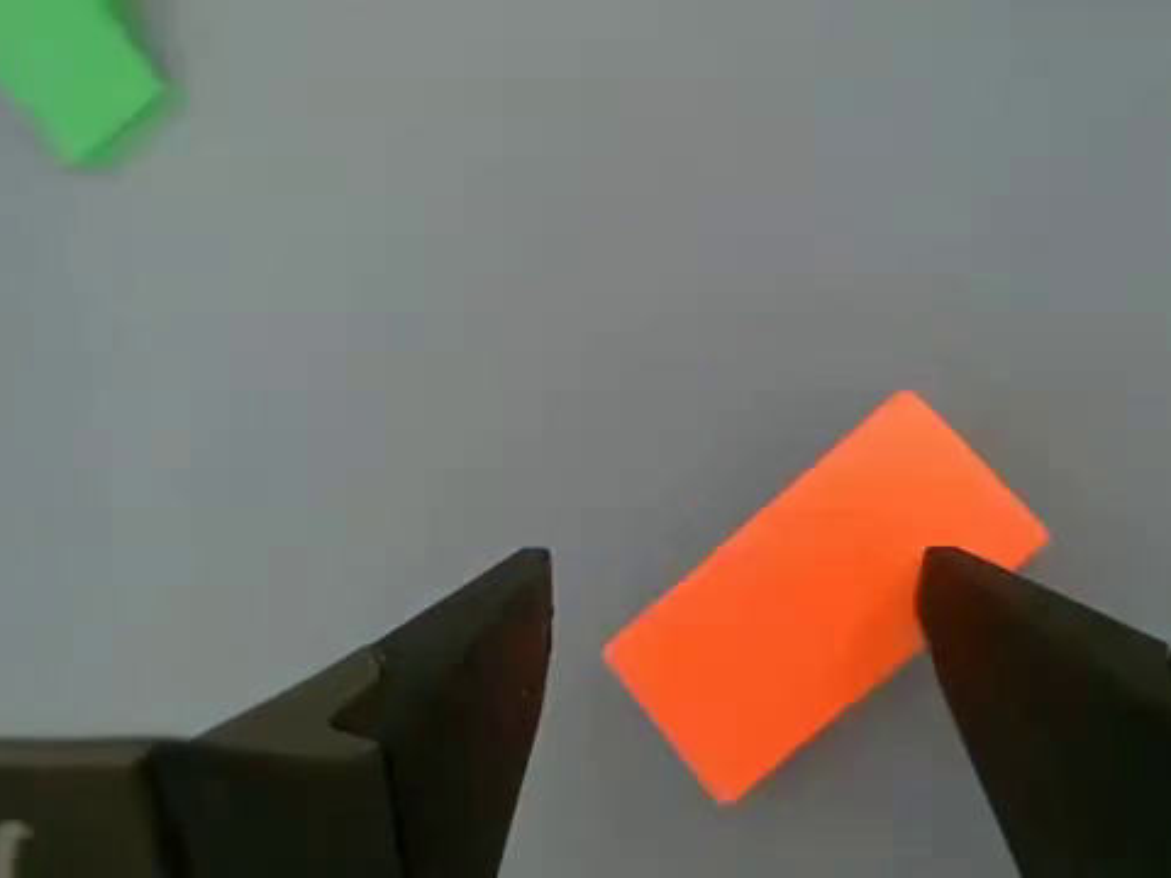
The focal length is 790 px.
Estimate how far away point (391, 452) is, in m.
0.155
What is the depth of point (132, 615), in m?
0.166
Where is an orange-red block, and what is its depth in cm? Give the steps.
Pixel: (781, 632)
Edge pixels: (665, 733), (980, 459)
Span in the image = sqrt((980 - 665)**2 + (733 - 459)**2) = 417 px
True span ~ 5.8 cm
Depth = focal length * true span / span in the image = 790 * 5.8 / 417 = 11.0 cm
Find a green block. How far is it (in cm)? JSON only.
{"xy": [54, 47], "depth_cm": 17.6}
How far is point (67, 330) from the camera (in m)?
0.183
